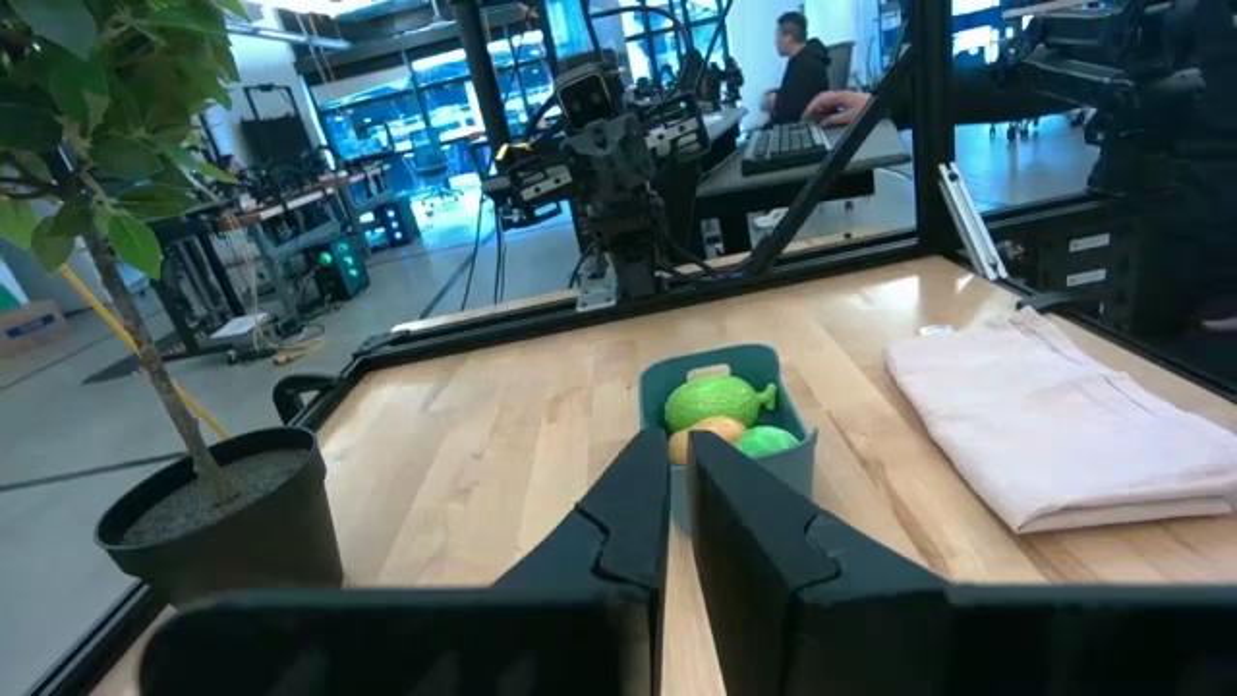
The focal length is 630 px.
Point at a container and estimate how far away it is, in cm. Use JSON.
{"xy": [748, 360], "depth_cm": 47.4}
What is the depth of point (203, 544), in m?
0.327
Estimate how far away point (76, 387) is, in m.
4.158
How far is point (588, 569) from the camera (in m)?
0.061
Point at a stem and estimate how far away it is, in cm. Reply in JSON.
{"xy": [221, 490], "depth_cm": 37.5}
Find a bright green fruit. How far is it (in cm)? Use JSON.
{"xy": [710, 397], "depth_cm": 45.4}
